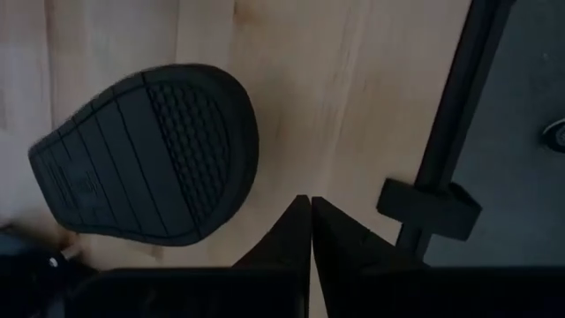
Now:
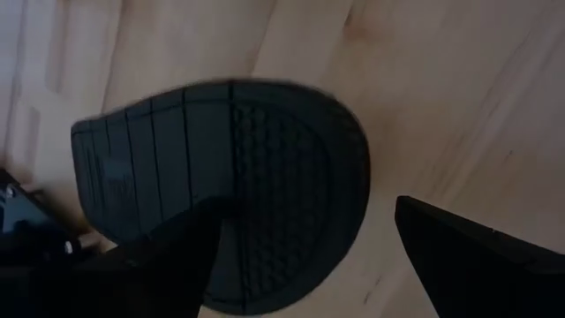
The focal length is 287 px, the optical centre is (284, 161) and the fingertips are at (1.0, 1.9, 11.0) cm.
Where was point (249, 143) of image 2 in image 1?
[166, 110]
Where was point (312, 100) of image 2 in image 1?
[198, 70]
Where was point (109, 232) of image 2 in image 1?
[87, 226]
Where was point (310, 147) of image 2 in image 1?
[205, 102]
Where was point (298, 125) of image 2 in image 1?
[194, 89]
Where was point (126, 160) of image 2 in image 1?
[85, 158]
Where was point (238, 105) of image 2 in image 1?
[151, 86]
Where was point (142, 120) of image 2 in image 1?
[88, 121]
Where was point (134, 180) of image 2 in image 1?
[96, 172]
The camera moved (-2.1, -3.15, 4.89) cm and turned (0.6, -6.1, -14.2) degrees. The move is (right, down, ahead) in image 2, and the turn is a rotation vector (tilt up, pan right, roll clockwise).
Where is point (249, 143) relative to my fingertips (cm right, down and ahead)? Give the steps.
Match in image 1: (166, 110)
Lens distortion: small
Corrected for the turn = (166, 110) rotated by (-0.6, 6.1, 14.2) degrees = (215, 92)
Disparity in y = 92 − 143 = -51 px
Pixels from centre = 92 − 161 = -69 px
Depth = (focal length × move down − pixels from centre × move ahead) ÷ disparity = (287 × (-3.15) − (-69) × 4.89) ÷ (-51) = (-904.05 − (-337.41)) ÷ (-51) = -566.64 ÷ (-51) = 11.1 cm
Right of the camera = (x − centre x) × depth ÷ focal length = (249 − 284) × 11.1 ÷ 287 = -1.4 cm
Down from the camera = (y − centre y) × depth ÷ focal length = (143 − 161) × 11.1 ÷ 287 = -0.7 cm
Offset = (right, down, depth) − fingertips = (-1.4, -0.7, 11.1) − (1.0, 1.9, 11.0) = (-2.4, -2.6, 0.1) cm
Between the fingers? no
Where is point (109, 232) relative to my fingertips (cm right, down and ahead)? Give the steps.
Match in image 1: (87, 226)
Lens distortion: small
Corrected for the turn = (87, 226) rotated by (-0.6, 6.1, 14.2) degrees = (119, 181)
Disparity in y = 181 − 232 = -51 px
Pixels from centre = 181 − 161 = 20 px
Depth = (focal length × move down − pixels from centre × move ahead) ÷ disparity = (287 × (-3.15) − 20 × 4.89) ÷ (-51) = (-904.05 − 97.8) ÷ (-51) = -1001.85 ÷ (-51) = 19.6 cm
Right of the camera ≈ -12.1 cm
Down from the camera ≈ 4.9 cm
Offset = (right, down, depth) − fingertips = (-12.1, 4.9, 19.6) − (1.0, 1.9, 11.0) = (-13.1, 3.0, 8.6) cm
Between the fingers? no
